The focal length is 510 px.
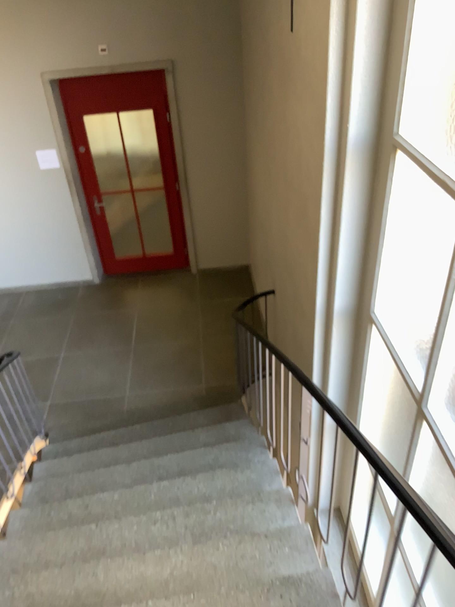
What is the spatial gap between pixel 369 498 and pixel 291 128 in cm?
187

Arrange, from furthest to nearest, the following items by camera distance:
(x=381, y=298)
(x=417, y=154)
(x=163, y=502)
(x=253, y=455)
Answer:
(x=253, y=455), (x=163, y=502), (x=381, y=298), (x=417, y=154)

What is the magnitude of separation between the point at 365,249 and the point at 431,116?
636 mm

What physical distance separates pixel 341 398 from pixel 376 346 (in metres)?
0.56

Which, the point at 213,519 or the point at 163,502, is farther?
the point at 163,502

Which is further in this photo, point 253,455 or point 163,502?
point 253,455

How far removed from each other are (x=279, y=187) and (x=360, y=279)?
4.68 feet

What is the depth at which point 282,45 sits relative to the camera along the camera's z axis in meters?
3.03

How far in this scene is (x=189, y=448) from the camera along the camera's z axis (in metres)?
3.55

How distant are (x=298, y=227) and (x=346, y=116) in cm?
83

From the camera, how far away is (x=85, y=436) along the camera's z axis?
4023 mm

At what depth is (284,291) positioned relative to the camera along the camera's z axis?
394 cm

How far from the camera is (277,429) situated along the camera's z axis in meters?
3.24

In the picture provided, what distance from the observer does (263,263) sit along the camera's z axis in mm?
4793

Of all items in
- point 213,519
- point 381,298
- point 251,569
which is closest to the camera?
point 251,569

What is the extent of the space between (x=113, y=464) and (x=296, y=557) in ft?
5.20

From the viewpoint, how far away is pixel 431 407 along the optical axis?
1.93 metres

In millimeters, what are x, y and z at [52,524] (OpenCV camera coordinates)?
(-954, 1242, 2785)

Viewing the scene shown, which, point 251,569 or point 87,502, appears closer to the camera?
point 251,569

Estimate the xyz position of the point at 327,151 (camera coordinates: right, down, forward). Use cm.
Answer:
(46, -67, 235)

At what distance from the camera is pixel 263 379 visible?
3.34 m

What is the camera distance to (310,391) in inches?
94.3

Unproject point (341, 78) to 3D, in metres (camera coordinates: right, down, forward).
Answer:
(0.47, -0.89, 2.07)
